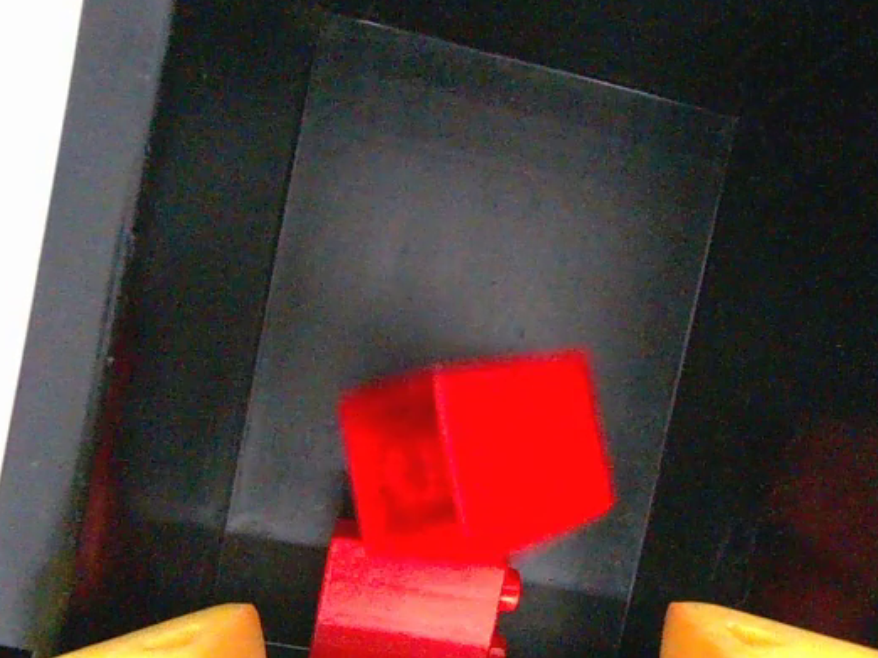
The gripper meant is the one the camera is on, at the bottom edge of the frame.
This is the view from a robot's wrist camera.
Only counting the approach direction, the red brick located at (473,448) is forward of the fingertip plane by 3 cm.
